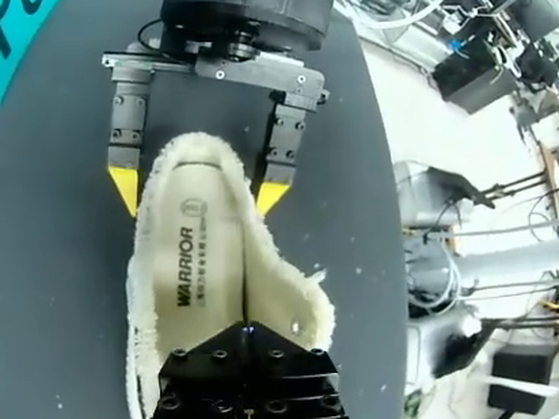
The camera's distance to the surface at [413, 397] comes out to 108.6 cm.
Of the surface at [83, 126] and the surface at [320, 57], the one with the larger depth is the surface at [320, 57].
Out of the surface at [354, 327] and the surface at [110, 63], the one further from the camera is the surface at [354, 327].
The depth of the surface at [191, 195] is 18.1 cm.
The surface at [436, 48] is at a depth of 151.7 cm.
